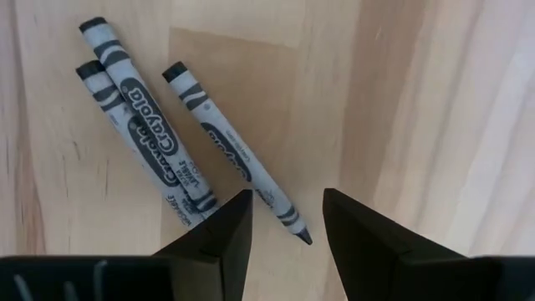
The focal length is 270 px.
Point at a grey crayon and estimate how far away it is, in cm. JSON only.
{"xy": [186, 87], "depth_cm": 9.3}
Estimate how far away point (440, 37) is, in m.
0.107
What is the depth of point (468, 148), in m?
0.124
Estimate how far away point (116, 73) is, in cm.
8.7
